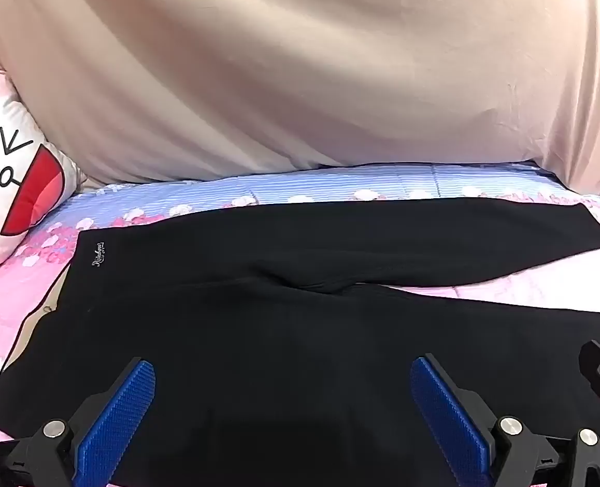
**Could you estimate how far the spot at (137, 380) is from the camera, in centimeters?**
Looks like 9.4 centimeters.

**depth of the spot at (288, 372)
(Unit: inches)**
Looks like 9.7 inches.

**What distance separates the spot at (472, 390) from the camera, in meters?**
That's 0.218 meters.

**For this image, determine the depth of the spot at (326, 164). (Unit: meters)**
Around 0.537 meters.

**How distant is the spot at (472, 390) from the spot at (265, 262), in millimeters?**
Looks like 224 millimeters.

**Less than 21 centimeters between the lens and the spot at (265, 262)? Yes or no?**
No.

